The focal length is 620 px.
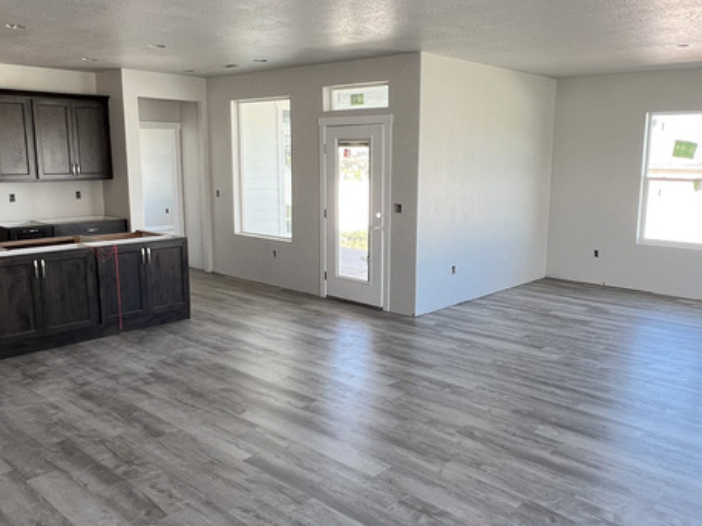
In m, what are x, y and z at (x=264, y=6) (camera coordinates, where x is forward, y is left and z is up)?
(4.11, 0.57, 1.69)

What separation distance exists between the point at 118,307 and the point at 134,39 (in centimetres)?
243

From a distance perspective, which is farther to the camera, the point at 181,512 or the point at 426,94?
the point at 426,94

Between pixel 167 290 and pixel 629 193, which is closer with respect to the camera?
pixel 167 290

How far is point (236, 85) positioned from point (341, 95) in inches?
65.6

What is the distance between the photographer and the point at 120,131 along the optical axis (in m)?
7.61

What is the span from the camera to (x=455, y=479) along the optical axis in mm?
3261

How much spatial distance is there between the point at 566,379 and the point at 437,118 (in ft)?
9.72

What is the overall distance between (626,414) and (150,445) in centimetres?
302

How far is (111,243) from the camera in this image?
19.3 ft

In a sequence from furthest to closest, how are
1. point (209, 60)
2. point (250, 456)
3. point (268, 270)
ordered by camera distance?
1. point (268, 270)
2. point (209, 60)
3. point (250, 456)

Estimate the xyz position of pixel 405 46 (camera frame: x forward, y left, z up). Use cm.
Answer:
(575, -52, 201)

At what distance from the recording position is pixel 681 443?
143 inches

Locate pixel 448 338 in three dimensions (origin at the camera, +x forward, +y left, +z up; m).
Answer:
(5.74, -0.92, -0.70)

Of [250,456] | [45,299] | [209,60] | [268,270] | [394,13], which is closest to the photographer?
[250,456]

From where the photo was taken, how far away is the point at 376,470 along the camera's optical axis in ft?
11.0

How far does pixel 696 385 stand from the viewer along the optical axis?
454 cm

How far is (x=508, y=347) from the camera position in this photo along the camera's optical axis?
5461mm

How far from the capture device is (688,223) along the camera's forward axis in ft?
23.6

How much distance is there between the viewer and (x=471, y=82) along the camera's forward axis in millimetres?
6637

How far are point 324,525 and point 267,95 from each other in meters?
5.73

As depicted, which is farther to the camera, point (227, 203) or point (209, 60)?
point (227, 203)

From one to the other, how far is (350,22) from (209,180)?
451 centimetres
